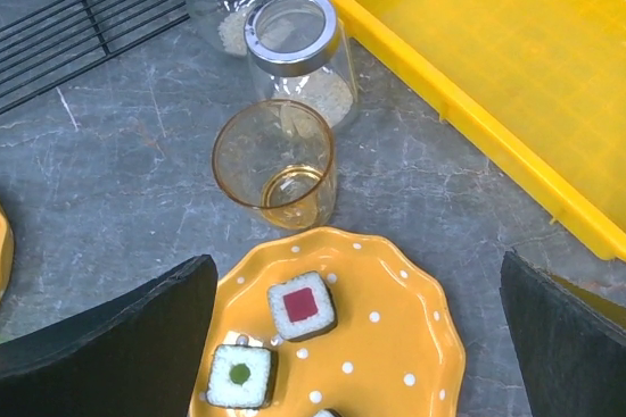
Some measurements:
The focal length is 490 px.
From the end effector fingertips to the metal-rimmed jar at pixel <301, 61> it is 22.9 centimetres.
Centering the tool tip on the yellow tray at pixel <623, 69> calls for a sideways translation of 23.4 centimetres to the right.
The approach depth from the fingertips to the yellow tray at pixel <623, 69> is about 28.6 centimetres.
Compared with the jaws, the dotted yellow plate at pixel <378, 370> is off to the right.
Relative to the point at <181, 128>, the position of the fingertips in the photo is lower.
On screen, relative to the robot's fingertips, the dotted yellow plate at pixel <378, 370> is lower.
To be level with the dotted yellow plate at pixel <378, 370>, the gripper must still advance 5.0 centimetres.
